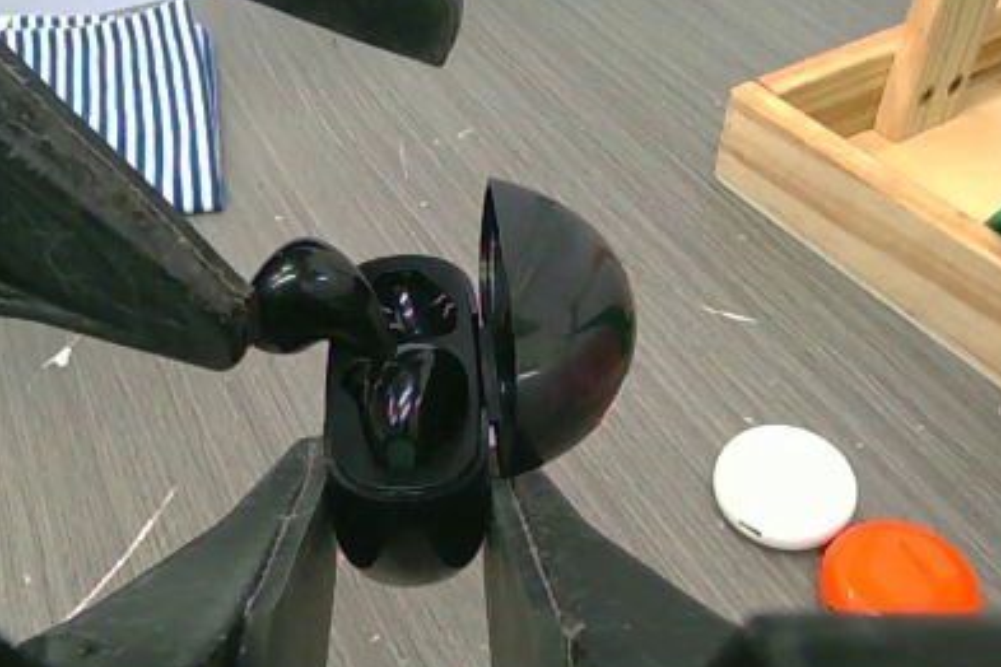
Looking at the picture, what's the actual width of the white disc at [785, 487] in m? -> 0.049 m
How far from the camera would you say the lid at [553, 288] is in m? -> 0.116 m
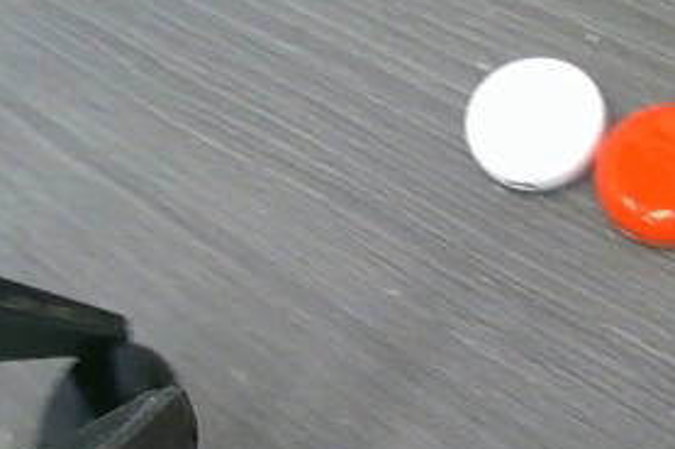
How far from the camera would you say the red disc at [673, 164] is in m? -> 0.312 m
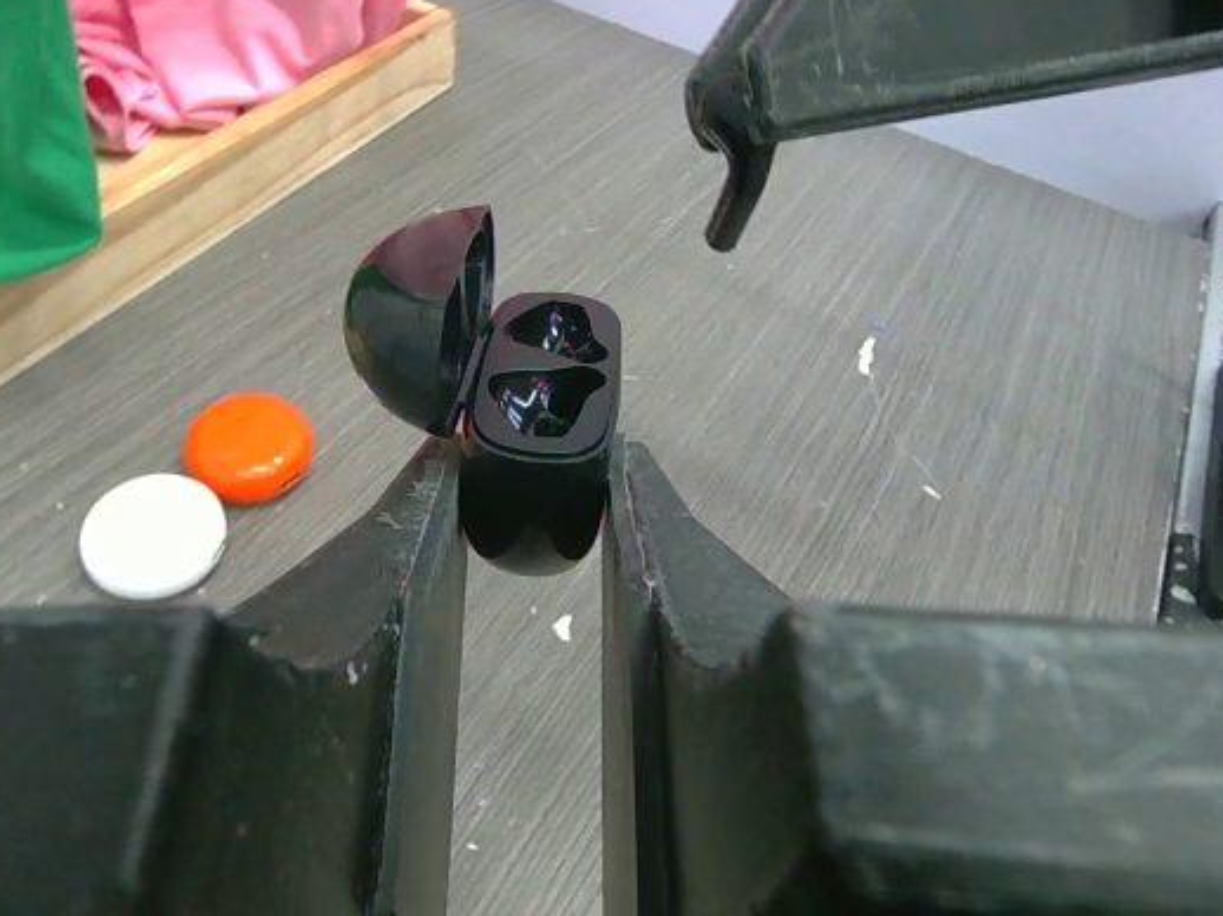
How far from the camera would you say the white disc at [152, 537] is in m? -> 0.328 m
